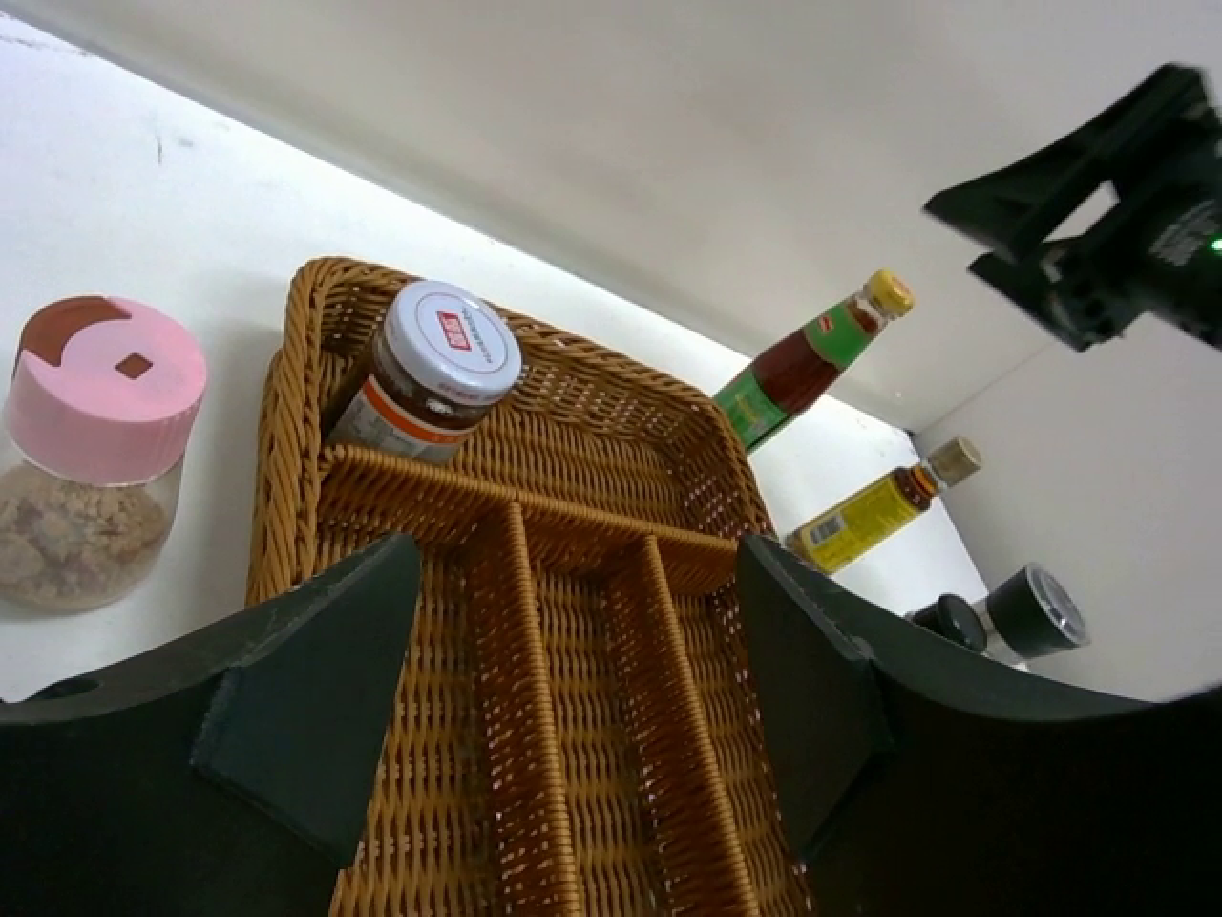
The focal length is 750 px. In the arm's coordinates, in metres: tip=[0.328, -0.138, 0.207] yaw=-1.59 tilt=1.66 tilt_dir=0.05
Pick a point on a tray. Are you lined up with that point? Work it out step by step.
Tray: pixel (558, 812)
Spot straight below the gripper: (263, 829)
Error right in the image ≈ 0.086 m
Error up in the image ≈ 0.009 m
Image right, in the arm's axes = (cos(yaw), sin(yaw)) = (cos(-1.59), sin(-1.59)) = (-0.019, -1.000)
Image up, in the arm's axes = (-sin(yaw), cos(yaw)) = (1.000, -0.019)
Move = error right × image right + error up × image up = 0.086 × (-0.019, -1.000) + 0.009 × (1.000, -0.019) = (0.007, -0.086) m
Target = tip + move = (0.328, -0.138) + (0.007, -0.086) = (0.335, -0.224) m
Length of the move = √(0.007² + (-0.086)²) = 0.086 m
Lined up (within 0.02 m)? 0.086 ≥ 0.02, so no
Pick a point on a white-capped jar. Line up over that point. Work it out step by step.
White-capped jar: pixel (443, 358)
Spot straight below the gripper: (263, 829)
Error right in the image ≈ -0.009 m, ignoring height (the point only appears right of the landing spot because of the viewpoint)
Error up in the image ≈ 0.153 m
Image right, in the arm's axes = (cos(yaw), sin(yaw)) = (cos(-1.59), sin(-1.59)) = (-0.019, -1.000)
Image up, in the arm's axes = (-sin(yaw), cos(yaw)) = (1.000, -0.019)
Move = error right × image right + error up × image up = -0.009 × (-0.019, -1.000) + 0.153 × (1.000, -0.019) = (0.153, 0.006) m
Target = tip + move = (0.328, -0.138) + (0.153, 0.006) = (0.481, -0.132) m
Length of the move = √(0.153² + 0.006²) = 0.153 m
Already lined up (within 0.02 m)? 0.153 ≥ 0.02, so no
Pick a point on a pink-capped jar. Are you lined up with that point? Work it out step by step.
Pink-capped jar: pixel (107, 373)
Spot straight below the gripper: (263, 829)
Error right in the image ≈ -0.101 m
Error up in the image ≈ 0.071 m
Image right, in the arm's axes = (cos(yaw), sin(yaw)) = (cos(-1.59), sin(-1.59)) = (-0.019, -1.000)
Image up, in the arm's axes = (-sin(yaw), cos(yaw)) = (1.000, -0.019)
Move = error right × image right + error up × image up = -0.101 × (-0.019, -1.000) + 0.071 × (1.000, -0.019) = (0.073, 0.100) m
Target = tip + move = (0.328, -0.138) + (0.073, 0.100) = (0.401, -0.038) m
Length of the move = √(0.073² + 0.100²) = 0.124 m
Lined up (within 0.02 m)? 0.124 ≥ 0.02, so no
